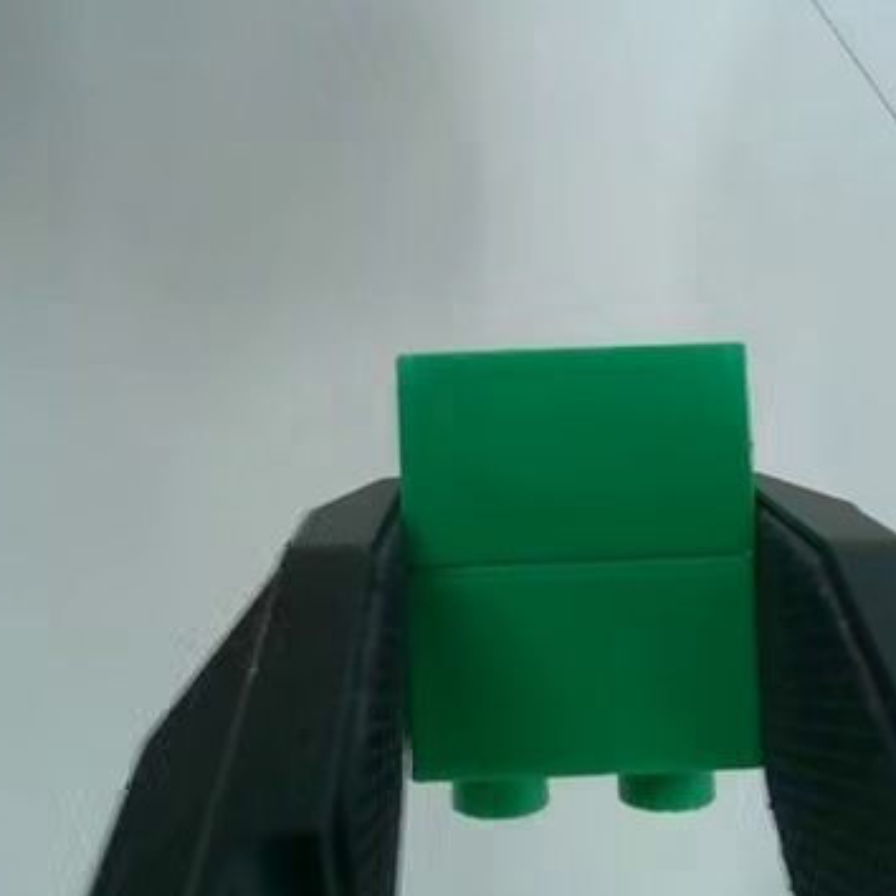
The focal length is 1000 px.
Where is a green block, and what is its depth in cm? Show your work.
Location: (542, 456)
Opposite edges: (400, 461), (749, 449)
Size in the image = sqrt((749 - 400)^2 + (461 - 449)^2) = 349 px
Actual size ≈ 3.0 cm
Depth = focal length * actual size / size in the image = 1000 * 3.0 / 349 = 8.6 cm
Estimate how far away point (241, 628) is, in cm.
6.9
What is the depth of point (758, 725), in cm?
8.5
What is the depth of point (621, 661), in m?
0.085
